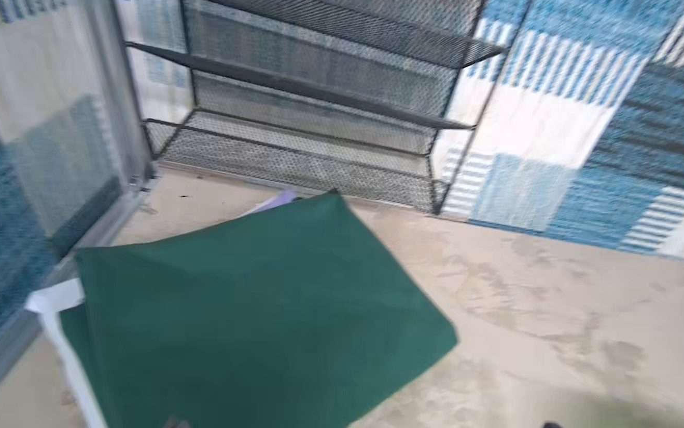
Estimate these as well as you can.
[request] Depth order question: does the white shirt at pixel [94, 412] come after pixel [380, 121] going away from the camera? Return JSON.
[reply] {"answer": false}
